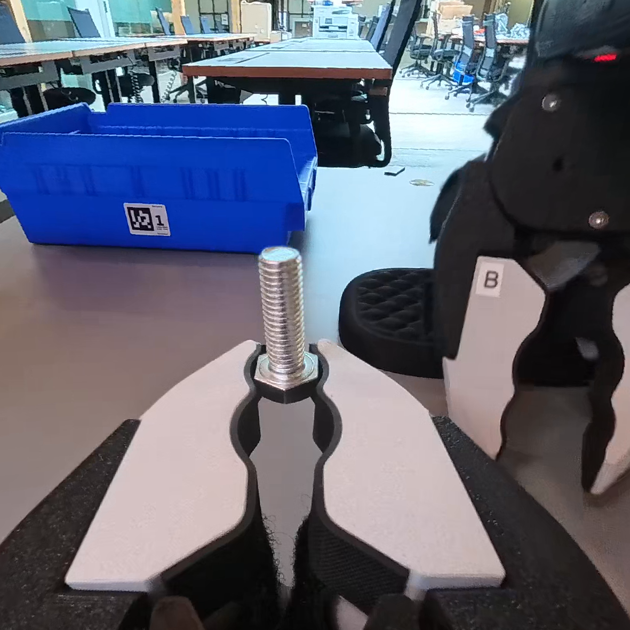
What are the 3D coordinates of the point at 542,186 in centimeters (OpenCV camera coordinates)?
(7.7, -4.2, 16.2)

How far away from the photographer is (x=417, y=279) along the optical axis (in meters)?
0.347

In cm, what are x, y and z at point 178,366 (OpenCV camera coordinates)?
(-9.0, 3.6, 27.1)

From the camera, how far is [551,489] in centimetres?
20.3

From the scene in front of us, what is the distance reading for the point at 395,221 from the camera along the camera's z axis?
0.528m

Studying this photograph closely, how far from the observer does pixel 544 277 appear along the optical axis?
19.4 cm

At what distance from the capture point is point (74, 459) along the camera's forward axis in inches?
7.92

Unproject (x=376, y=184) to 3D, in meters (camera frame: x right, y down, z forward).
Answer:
(0.083, -0.179, 0.661)

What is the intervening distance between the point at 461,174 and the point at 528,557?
0.143m

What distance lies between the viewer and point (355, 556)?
0.064 meters

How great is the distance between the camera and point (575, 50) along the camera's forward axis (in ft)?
0.482

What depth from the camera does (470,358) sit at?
6.68 inches

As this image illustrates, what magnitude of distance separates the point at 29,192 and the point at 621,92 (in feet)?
1.444

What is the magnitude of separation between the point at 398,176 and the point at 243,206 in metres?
0.370

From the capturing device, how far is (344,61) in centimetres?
188.5
